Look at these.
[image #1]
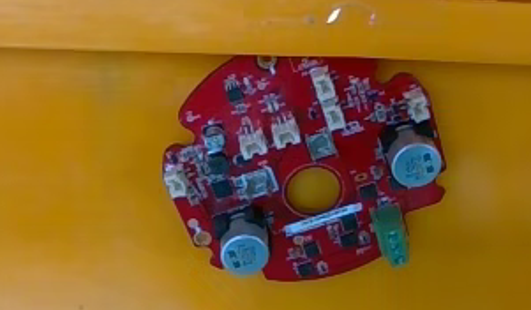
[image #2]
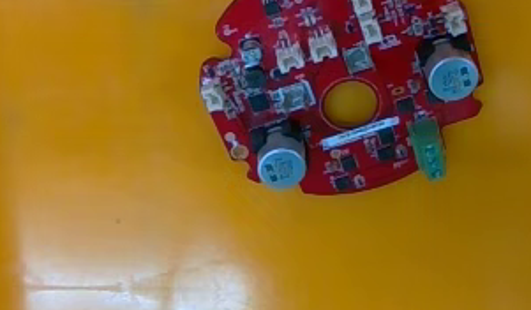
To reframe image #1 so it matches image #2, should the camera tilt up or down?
down

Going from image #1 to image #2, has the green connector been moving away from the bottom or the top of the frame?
the bottom

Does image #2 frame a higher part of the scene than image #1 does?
no

